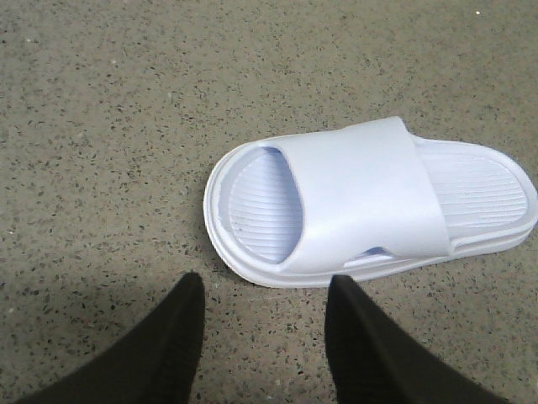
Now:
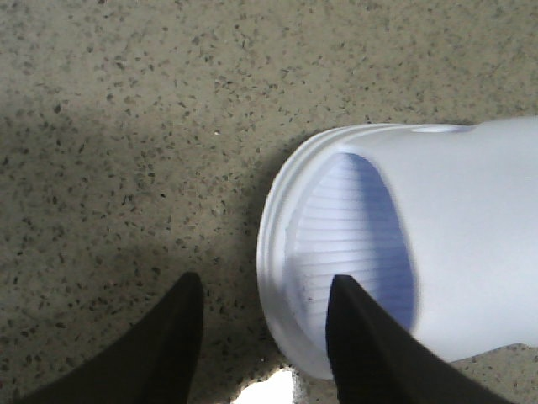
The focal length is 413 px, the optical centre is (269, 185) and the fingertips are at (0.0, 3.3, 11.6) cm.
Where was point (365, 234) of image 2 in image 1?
[280, 195]
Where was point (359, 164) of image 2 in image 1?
[274, 154]
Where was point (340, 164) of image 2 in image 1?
[263, 157]
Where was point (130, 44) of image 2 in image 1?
[126, 98]
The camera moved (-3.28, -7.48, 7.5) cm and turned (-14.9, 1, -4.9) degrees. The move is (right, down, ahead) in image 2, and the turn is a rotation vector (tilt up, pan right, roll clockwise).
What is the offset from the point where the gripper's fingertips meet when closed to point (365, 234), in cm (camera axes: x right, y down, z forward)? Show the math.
Same point in image 1: (280, 195)
Lens distortion: small
With the camera's turn undone = (280, 195) rotated by (14.9, -1, 4.9) degrees = (277, 87)
Shift in y = 87 - 234 = -147 px
Pixels from centre = 87 - 185 = -98 px
Depth = (focal length · move down - pixels from centre · move ahead) / shift = (413 · (-7.48) - (-98) · 7.5) / (-147) = (-3089.24 - (-735)) / (-147) = -2354.24 / (-147) = 16.0 cm
Right of the camera = (x - centre x) · depth / focal length = (365 - 269) · 16.0 / 413 = 3.7 cm
Down from the camera = (y - centre y) · depth / focal length = (234 - 185) · 16.0 / 413 = 1.9 cm
Offset = (right, down, depth) - fingertips = (3.7, 1.9, 16.0) - (0.0, 3.3, 11.6) = (3.7, -1.4, 4.4) cm
Between the fingers? no
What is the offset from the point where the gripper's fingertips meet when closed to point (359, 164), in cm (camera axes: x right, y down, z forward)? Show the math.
Same point in image 1: (274, 154)
Lens distortion: small
With the camera's turn undone = (274, 154) rotated by (14.9, -1, 4.9) degrees = (274, 42)
Shift in y = 42 - 164 = -122 px
Pixels from centre = 42 - 185 = -143 px
Depth = (focal length · move down - pixels from centre · move ahead) / shift = (413 · (-7.48) - (-143) · 7.5) / (-122) = (-3089.24 - (-1072.5)) / (-122) = -2016.74 / (-122) = 16.5 cm
Right of the camera = (x - centre x) · depth / focal length = (359 - 269) · 16.5 / 413 = 3.6 cm
Down from the camera = (y - centre y) · depth / focal length = (164 - 185) · 16.5 / 413 = -0.8 cm
Offset = (right, down, depth) - fingertips = (3.6, -0.8, 16.5) - (0.0, 3.3, 11.6) = (3.6, -4.1, 4.9) cm
Between the fingers? no
